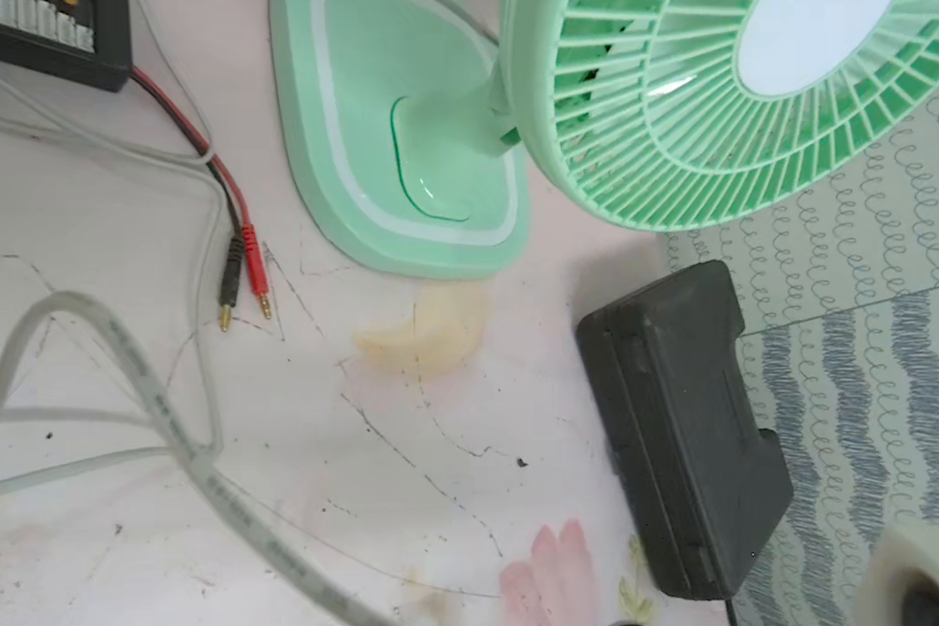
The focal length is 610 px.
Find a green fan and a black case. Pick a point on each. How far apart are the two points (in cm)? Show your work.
Green fan: pixel (739, 7), depth ≈ 21.4 cm
Black case: pixel (697, 463), depth ≈ 47.2 cm
Difference in the image plane ≈ 20.2 cm
Depth difference = 47.2 − 21.4 = 25.8 cm
Straight-line distance = √(difference in the image plane² + depth difference²) = √(20.2² + 25.8²) = 32.8 cm
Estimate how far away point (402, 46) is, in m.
0.39
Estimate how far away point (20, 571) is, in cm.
23.3
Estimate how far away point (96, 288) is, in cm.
26.8
